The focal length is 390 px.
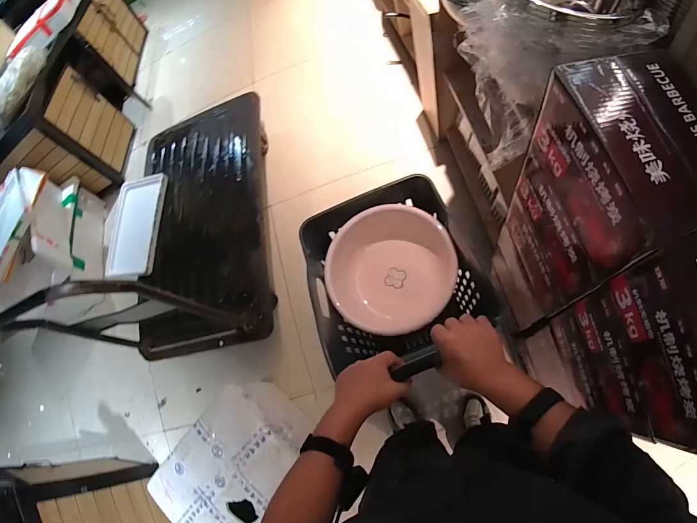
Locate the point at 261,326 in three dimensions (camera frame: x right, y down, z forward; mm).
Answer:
(-290, 209, 1256)

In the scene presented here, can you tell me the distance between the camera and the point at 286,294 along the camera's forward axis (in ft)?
4.987

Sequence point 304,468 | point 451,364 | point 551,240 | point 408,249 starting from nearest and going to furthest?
point 304,468 < point 451,364 < point 551,240 < point 408,249

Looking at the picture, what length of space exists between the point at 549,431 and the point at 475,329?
186mm

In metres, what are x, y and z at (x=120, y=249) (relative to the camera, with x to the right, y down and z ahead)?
(-0.980, -0.065, 1.462)

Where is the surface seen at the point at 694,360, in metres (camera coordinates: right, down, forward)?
(0.337, 0.096, 0.265)

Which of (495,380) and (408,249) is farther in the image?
(408,249)

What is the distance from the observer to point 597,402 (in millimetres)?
564

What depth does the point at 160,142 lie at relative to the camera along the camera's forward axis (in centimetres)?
161.6

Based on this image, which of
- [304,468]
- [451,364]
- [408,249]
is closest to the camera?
[304,468]

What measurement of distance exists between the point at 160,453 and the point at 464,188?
1.680 meters

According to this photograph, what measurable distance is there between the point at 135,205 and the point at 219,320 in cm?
74.3

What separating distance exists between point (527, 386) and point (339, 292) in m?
0.675

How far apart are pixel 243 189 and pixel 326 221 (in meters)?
0.525

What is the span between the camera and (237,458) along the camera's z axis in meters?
1.023

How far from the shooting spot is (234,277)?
1351 mm

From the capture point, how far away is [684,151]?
1.020ft

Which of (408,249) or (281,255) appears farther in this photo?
(281,255)

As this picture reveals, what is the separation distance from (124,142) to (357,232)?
164.1cm

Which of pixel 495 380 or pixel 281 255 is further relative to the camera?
pixel 281 255

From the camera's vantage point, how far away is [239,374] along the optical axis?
1.460m

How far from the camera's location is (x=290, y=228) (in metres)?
1.595

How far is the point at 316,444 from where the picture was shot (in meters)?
0.450
